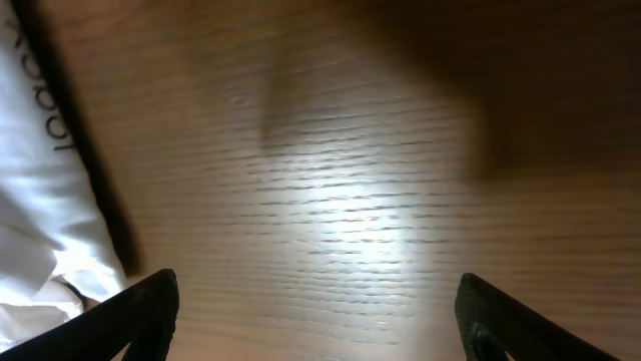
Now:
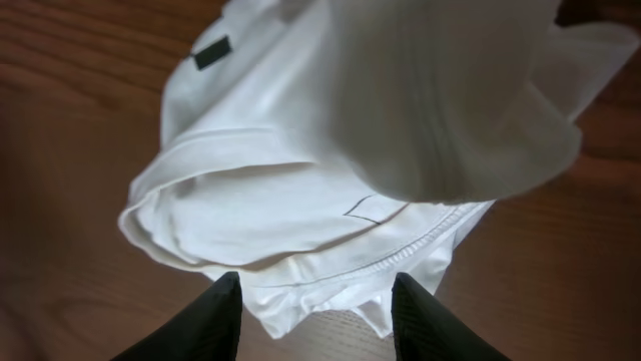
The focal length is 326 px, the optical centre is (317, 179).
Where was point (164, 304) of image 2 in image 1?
out of view
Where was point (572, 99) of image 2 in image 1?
out of view
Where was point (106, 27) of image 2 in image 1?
out of view
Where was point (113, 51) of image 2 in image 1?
out of view
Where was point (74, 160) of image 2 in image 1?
out of view
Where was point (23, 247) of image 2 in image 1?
out of view
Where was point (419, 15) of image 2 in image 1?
out of view
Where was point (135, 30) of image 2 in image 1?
out of view
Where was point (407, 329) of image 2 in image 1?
on the gripper
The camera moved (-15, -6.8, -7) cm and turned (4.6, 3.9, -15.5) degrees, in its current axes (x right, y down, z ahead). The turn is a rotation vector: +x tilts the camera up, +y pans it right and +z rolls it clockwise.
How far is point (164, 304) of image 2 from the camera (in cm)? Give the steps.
Same point in image 1: out of view, so can't triangulate
Estimated depth ≈ 27.9 cm
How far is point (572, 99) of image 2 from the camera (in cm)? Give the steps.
Same point in image 1: out of view, so can't triangulate
Estimated depth ≈ 15.5 cm
